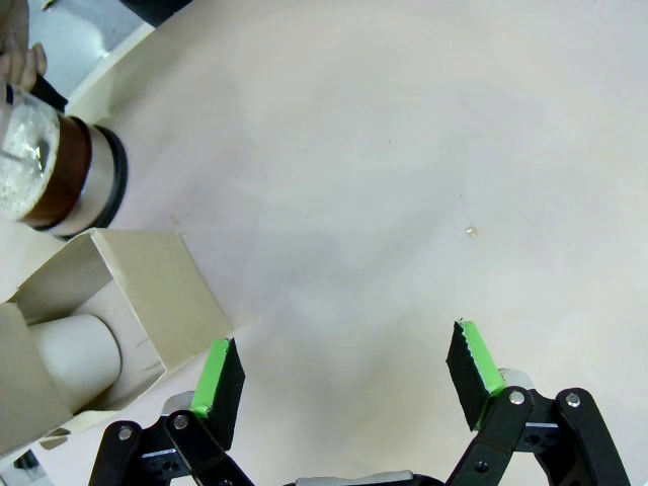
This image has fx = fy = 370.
[request] Where in the image do you see a brown cardboard carrier, and how far from the camera (in mm)? Write "not visible" for anything that's not in the picture.
[reply] (152, 294), 185 millimetres
[request] For this image, determine the depth of the surface at (206, 20). Tell me briefly.
[reply] It's 264 millimetres away.
[request] What depth does the camera see the surface at (284, 41) at? Tell me briefly.
[reply] Estimated at 252 millimetres.
